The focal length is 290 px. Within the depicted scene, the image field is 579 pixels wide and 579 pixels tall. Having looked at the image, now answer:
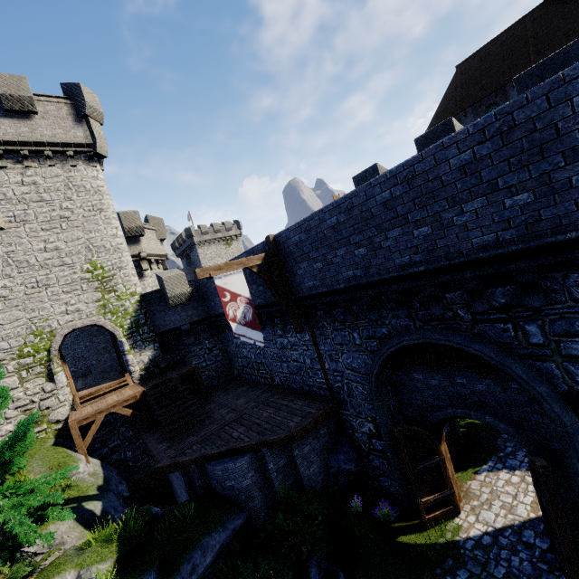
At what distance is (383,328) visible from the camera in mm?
9070

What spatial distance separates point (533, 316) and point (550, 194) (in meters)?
2.49

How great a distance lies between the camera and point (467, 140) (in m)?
5.70

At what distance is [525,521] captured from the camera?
8.82 meters

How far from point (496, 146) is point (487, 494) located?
37.0 feet

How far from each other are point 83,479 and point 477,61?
44.4 metres

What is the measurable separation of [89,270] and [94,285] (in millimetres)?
924

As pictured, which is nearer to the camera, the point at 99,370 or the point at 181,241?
the point at 99,370

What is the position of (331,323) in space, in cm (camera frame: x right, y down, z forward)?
(153, 123, 1053)

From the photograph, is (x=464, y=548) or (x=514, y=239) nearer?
(x=514, y=239)

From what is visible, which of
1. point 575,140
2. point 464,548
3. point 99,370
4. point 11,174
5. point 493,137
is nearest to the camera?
point 575,140

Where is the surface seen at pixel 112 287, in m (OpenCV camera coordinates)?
(-10.41, -0.13, 17.05)

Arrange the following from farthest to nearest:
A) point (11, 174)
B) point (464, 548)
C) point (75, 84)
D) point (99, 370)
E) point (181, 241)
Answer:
point (181, 241) → point (99, 370) → point (75, 84) → point (11, 174) → point (464, 548)

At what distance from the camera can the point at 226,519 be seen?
9359 millimetres

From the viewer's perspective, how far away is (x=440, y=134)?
9797 millimetres

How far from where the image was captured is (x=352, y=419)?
37.3 feet

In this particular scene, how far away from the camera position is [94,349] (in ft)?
73.6

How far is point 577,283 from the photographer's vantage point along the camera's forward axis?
538cm

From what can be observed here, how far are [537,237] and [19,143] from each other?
2232 centimetres

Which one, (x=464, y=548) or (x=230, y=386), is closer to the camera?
(x=464, y=548)

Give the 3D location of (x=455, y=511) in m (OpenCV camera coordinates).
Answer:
(5.50, 7.36, 9.59)

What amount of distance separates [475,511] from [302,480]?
5.78m

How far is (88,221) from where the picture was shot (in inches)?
663
